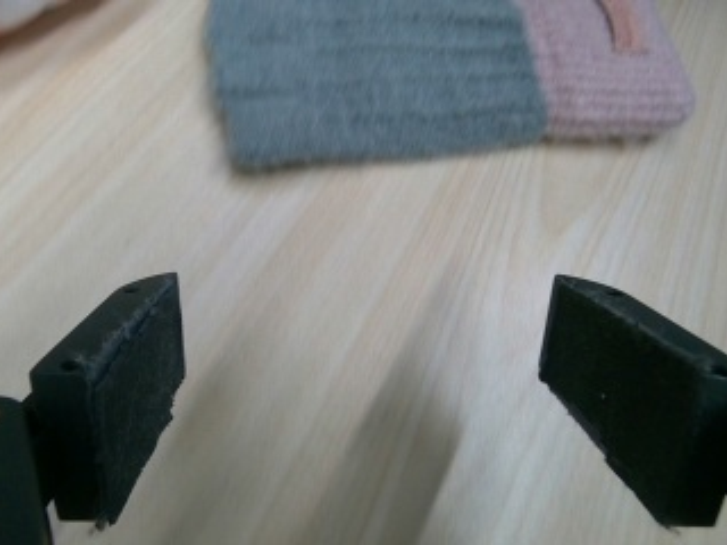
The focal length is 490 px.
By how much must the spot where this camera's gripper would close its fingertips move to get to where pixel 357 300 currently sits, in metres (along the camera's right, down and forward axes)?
(-0.001, 0.000, 0.018)

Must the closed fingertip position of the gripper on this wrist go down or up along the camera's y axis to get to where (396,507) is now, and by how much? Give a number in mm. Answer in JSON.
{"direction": "down", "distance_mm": 46}

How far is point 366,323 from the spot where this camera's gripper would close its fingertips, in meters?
0.017

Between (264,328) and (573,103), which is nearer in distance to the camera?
(264,328)

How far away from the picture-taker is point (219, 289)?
125 millimetres

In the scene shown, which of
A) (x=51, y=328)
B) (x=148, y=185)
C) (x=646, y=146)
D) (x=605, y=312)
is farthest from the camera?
(x=646, y=146)

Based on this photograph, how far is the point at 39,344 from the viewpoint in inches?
4.31

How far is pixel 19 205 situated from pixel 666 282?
0.611ft

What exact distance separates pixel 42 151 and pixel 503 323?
0.137 m

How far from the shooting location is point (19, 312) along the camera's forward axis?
0.365ft

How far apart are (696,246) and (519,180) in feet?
0.197

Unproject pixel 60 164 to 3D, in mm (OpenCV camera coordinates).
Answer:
(-84, -30, 129)

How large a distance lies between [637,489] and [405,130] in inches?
4.36

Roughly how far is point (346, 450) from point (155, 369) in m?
0.054

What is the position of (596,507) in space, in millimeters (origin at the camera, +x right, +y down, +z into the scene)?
(56, 57, 123)

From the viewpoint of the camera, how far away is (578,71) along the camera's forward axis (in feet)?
0.545

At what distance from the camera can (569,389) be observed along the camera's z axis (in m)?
0.092

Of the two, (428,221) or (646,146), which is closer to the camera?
(428,221)

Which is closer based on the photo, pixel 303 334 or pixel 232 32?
pixel 303 334

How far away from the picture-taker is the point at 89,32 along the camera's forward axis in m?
0.150

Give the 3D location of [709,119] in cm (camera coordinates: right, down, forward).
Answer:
(12.8, -5.7, 19.3)

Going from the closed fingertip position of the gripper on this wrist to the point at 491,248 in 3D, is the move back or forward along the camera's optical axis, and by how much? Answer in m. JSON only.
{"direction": "forward", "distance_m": 0.034}

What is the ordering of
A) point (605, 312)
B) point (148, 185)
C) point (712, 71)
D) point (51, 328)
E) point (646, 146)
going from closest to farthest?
point (605, 312)
point (51, 328)
point (148, 185)
point (646, 146)
point (712, 71)

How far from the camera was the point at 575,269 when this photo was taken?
5.97 inches

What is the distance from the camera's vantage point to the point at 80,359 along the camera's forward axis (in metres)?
0.061

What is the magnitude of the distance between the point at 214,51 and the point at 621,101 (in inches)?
5.23

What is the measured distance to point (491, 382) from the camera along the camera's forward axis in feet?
0.429
